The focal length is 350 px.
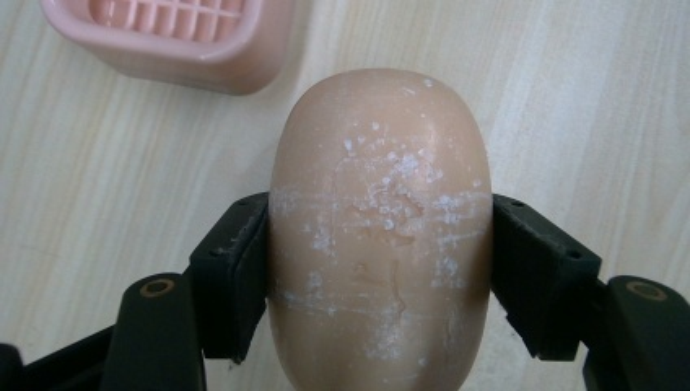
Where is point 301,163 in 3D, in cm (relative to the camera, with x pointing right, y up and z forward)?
(-0.9, 0.7, 7.8)

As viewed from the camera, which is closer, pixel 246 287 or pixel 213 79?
pixel 246 287

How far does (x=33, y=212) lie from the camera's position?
160 mm

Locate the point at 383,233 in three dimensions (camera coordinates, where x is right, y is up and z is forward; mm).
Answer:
(8, -8, 73)

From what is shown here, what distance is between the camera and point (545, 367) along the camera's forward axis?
0.150 m

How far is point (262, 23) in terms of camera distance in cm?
12.6

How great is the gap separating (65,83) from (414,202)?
17.6 cm

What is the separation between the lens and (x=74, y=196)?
159 millimetres

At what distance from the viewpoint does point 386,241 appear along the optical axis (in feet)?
0.238

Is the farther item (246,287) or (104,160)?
(104,160)

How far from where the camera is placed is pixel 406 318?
7.3 centimetres

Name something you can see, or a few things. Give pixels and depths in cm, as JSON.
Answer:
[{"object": "dish", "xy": [166, 36], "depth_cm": 12.9}, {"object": "tan soap bar", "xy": [383, 220], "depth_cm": 7.3}]

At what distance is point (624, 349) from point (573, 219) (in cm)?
11.2

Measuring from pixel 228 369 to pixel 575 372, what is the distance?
148 millimetres

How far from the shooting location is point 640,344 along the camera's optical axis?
0.170 feet

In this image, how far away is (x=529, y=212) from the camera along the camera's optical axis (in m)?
0.085

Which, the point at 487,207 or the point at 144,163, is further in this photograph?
the point at 144,163

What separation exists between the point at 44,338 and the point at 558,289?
0.667 feet
